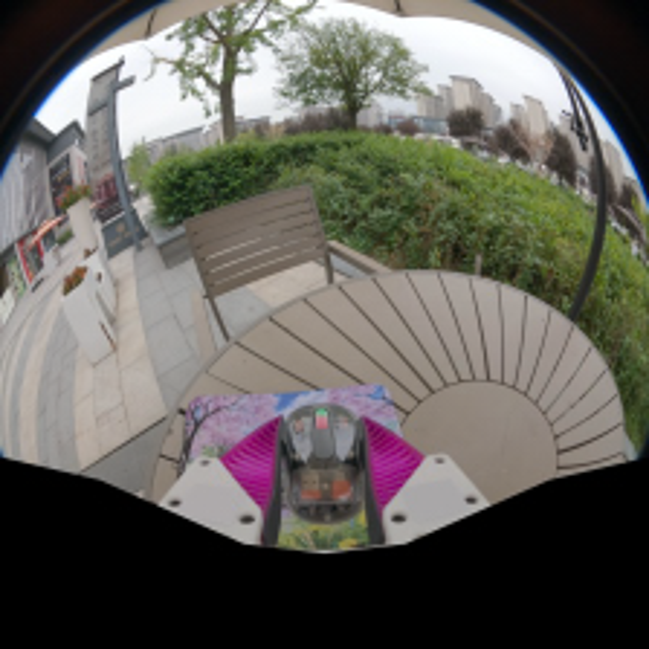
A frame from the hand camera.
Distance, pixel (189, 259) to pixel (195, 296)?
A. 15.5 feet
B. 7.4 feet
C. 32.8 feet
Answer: B
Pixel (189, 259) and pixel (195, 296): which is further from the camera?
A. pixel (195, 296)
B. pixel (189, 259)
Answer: B
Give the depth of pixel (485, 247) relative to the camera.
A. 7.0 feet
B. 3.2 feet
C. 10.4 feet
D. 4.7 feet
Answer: D
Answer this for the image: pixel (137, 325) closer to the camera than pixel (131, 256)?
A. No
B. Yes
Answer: B
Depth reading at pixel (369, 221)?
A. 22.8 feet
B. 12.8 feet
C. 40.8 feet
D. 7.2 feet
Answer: D
